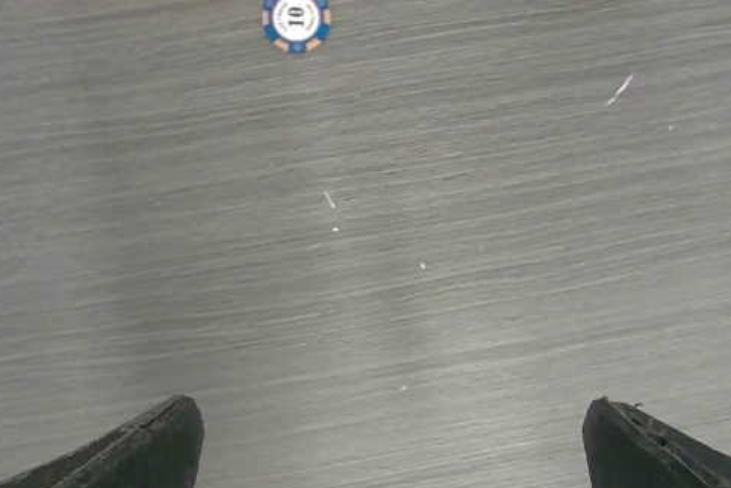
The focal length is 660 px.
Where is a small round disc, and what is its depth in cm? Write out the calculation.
Pixel: (295, 17)
Endpoints: (262, 17), (332, 17)
Apparent span = 332 - 262 = 70 px
Physical span ≈ 4.1 cm
Distance = focal length × physical span / apparent span = 660 × 4.1 / 70 = 38.7 cm
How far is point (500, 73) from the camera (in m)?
0.390
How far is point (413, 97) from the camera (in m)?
0.388
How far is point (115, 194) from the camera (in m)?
0.381
